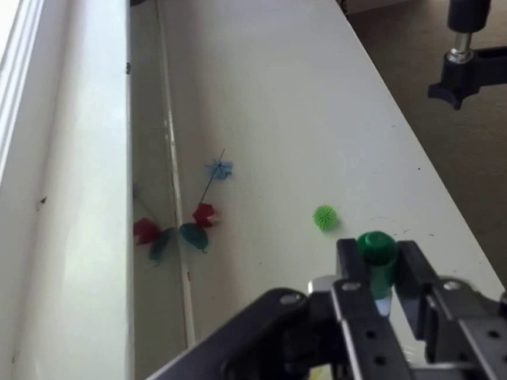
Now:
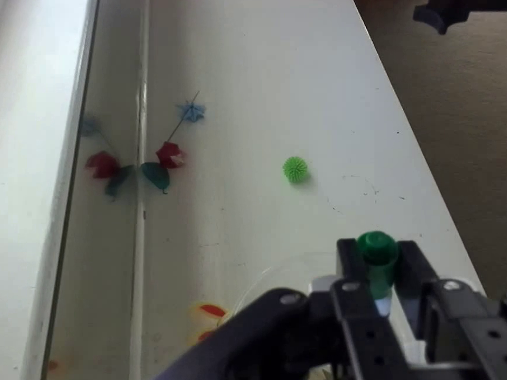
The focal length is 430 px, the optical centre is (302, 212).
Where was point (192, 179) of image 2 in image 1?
[228, 236]
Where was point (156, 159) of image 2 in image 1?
[193, 220]
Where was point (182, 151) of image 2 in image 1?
[216, 210]
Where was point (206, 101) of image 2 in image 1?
[232, 158]
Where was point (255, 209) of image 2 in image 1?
[291, 260]
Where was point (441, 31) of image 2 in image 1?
[456, 107]
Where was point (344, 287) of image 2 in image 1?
on the gripper
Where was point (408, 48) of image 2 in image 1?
[415, 63]
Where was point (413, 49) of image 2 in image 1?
[420, 64]
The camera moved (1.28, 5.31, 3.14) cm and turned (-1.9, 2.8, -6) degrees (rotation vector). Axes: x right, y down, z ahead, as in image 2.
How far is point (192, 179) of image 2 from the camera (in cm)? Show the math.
Same point in image 1: (228, 236)
Lens distortion: small
Without the rotation = (228, 236) rotated by (1.9, -2.8, 6) degrees = (205, 213)
Parallax in y = 213 - 179 = 34 px
Pixels from centre = 213 - 212 = 1 px
Depth = (focal length * move down - pixels from centre * move ahead) / parallax = (430 * 5.31 - 1 * 3.14) / 34 = (2283.3 - 3.14) / 34 = 2280.16 / 34 = 67.1 cm
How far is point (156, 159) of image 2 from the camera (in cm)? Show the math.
Same point in image 1: (193, 220)
Lens distortion: small
Without the rotation = (193, 220) rotated by (1.9, -2.8, 6) degrees = (171, 193)
Parallax in y = 193 - 159 = 34 px
Pixels from centre = 193 - 212 = -19 px
Depth = (focal length * move down - pixels from centre * move ahead) / parallax = (430 * 5.31 - (-19) * 3.14) / 34 = (2283.3 - (-59.66)) / 34 = 2342.96 / 34 = 68.9 cm
